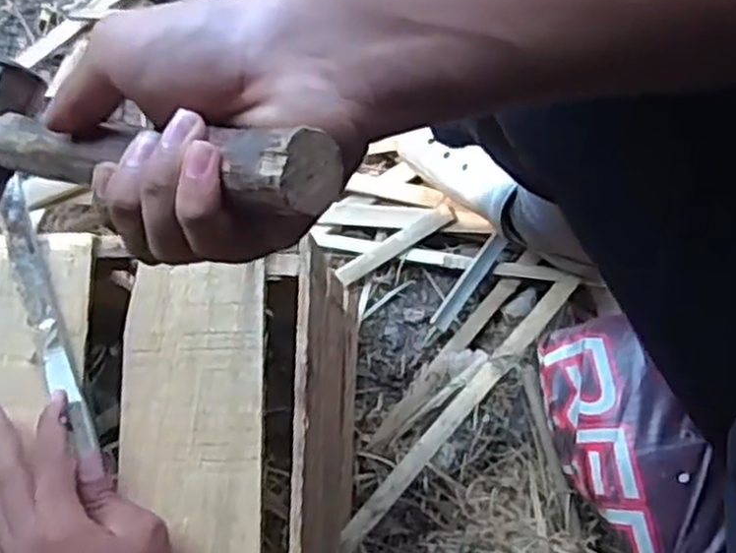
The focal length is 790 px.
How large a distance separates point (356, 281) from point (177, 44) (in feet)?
2.047

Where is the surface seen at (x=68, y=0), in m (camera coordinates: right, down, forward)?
(-0.362, -0.333, 0.923)

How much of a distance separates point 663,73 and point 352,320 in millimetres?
513

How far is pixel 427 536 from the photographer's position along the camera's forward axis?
80.0 centimetres

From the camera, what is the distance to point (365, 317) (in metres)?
0.868

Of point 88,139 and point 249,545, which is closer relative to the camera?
point 88,139

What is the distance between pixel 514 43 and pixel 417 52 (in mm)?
38

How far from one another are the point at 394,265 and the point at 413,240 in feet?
0.115

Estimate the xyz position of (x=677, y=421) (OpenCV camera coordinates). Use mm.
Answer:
(223, 104, 580)

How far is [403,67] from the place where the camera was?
253 mm

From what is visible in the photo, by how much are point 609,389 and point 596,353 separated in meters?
0.029

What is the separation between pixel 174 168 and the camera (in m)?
0.248

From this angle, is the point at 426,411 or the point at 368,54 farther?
the point at 426,411

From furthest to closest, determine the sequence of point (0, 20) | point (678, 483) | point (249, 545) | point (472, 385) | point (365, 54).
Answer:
point (0, 20)
point (472, 385)
point (678, 483)
point (249, 545)
point (365, 54)

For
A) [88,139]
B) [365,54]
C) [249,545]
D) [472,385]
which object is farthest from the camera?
[472,385]

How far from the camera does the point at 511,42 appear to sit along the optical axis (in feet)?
0.876

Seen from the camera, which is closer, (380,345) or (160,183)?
(160,183)

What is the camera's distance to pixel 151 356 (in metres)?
0.512

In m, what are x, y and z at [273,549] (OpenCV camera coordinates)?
(-0.095, 0.271, 0.805)

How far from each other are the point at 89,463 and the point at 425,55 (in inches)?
13.72

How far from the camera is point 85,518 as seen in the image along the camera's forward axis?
45.2 centimetres

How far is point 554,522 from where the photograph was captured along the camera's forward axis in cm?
77.3

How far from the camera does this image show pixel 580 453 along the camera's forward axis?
0.618 m
